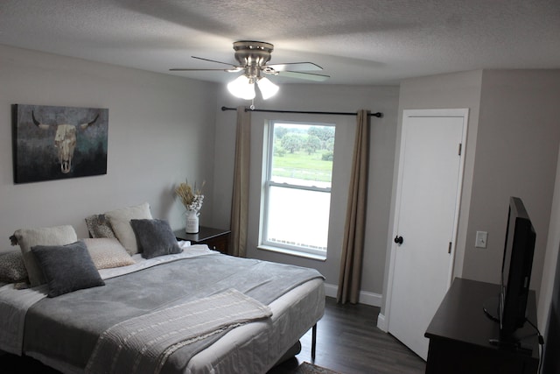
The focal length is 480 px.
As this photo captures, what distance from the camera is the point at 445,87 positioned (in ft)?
12.9

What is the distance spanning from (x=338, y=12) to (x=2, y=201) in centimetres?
302

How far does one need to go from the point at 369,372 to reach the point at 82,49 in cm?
336

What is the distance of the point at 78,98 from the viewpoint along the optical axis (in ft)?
13.7

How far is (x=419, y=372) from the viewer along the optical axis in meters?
3.94

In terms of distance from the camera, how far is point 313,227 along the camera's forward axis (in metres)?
5.72

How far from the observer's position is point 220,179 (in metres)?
6.11

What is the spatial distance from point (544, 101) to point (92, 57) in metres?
3.53

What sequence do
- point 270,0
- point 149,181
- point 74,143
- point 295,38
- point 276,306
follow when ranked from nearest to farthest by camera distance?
point 270,0
point 295,38
point 276,306
point 74,143
point 149,181

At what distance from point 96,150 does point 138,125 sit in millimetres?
622

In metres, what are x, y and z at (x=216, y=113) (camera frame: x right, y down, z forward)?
(-0.81, -0.93, 6.04)

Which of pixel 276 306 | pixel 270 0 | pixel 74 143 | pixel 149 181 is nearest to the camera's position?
pixel 270 0

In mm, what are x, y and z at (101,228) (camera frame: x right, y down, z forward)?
(-1598, 367, 4250)

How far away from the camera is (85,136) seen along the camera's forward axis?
427 centimetres

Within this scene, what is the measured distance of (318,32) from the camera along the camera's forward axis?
96.4 inches

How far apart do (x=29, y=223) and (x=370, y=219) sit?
132 inches

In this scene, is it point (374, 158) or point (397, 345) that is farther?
point (374, 158)

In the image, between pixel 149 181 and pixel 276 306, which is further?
pixel 149 181

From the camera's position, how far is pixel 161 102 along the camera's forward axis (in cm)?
514

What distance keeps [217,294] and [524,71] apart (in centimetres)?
273

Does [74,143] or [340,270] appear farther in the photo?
[340,270]

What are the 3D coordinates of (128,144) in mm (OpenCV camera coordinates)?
(-1525, -422, 4781)

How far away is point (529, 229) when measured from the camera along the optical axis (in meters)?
1.92
